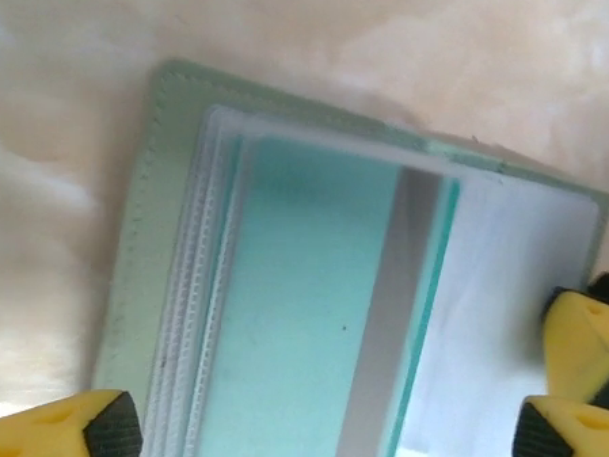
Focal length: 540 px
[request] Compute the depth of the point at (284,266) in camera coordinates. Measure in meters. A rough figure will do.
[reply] The camera is 0.13 m from the point at (284,266).
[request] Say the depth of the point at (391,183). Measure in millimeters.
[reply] Depth: 140 mm.
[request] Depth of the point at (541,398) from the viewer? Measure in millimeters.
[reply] Roughly 86 mm from the viewpoint.
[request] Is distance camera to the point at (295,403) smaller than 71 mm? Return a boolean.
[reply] false
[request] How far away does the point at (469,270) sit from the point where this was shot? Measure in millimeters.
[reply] Maybe 160 mm.
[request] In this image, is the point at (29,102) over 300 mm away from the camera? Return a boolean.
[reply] false
